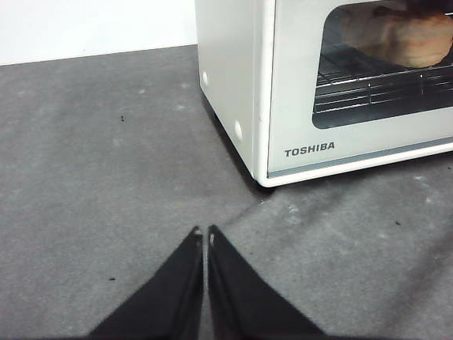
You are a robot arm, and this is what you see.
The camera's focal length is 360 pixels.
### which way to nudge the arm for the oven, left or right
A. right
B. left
A

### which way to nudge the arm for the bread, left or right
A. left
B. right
B

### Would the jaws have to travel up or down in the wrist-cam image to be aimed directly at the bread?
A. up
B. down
A

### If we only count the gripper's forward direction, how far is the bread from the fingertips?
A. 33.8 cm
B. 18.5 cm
B

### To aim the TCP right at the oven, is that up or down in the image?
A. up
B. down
A

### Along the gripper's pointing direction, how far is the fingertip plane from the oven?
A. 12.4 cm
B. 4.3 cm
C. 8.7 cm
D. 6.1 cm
A

